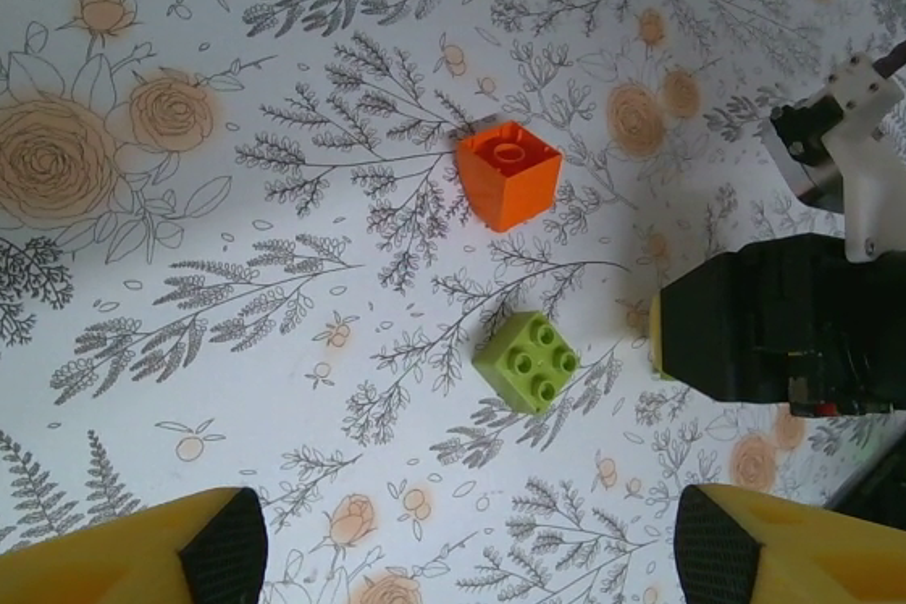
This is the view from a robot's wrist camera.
fingers to the orange at 507,176 how far
A rough figure will do. Reply in plain English.
Answer: The gap from the gripper tips to the orange at 507,176 is around 172mm.
